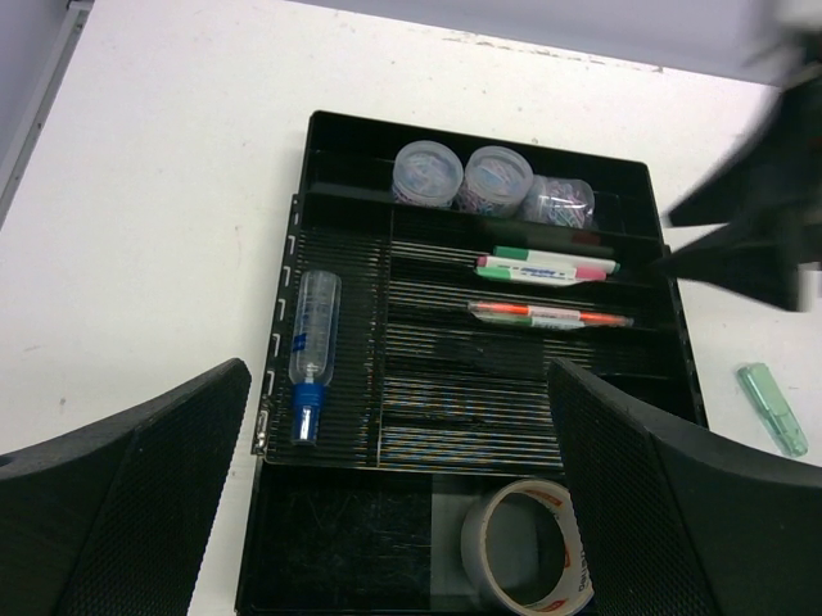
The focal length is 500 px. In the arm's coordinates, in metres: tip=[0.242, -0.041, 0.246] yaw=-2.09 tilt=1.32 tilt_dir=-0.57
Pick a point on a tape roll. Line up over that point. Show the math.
Tape roll: at (572, 590)
Going straight down, the gripper lands at: (347, 495)
Offset right in the image ≈ 0.148 m
Offset up in the image ≈ -0.060 m
Image right, in the arm's axes = (cos(yaw), sin(yaw)) = (cos(-2.09), sin(-2.09)) = (-0.496, -0.868)
Image up, in the arm's axes = (-sin(yaw), cos(yaw)) = (0.868, -0.496)
Move = offset right · image right + offset up · image up = 0.148 · (-0.496, -0.868) + (-0.060) · (0.868, -0.496) = (-0.125, -0.099) m
Goal = tip + move = (0.242, -0.041) + (-0.125, -0.099) = (0.117, -0.140) m
Distance to move = √((-0.125)² + (-0.099)²) = 0.159 m
Lined up before moving (within 0.02 m)? 0.159 ≥ 0.02, so no
